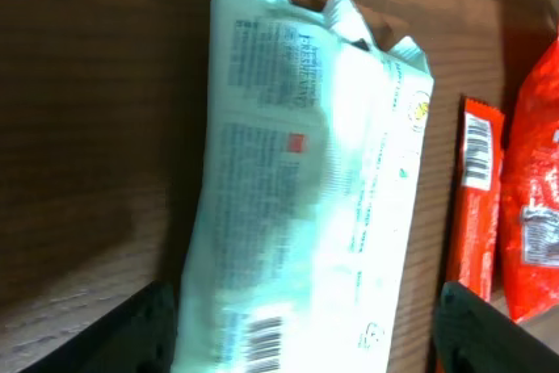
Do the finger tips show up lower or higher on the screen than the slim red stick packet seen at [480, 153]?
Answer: lower
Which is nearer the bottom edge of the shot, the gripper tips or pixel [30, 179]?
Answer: the gripper tips
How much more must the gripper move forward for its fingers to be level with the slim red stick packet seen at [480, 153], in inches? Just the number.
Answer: 4.0
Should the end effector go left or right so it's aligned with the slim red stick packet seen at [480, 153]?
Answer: right
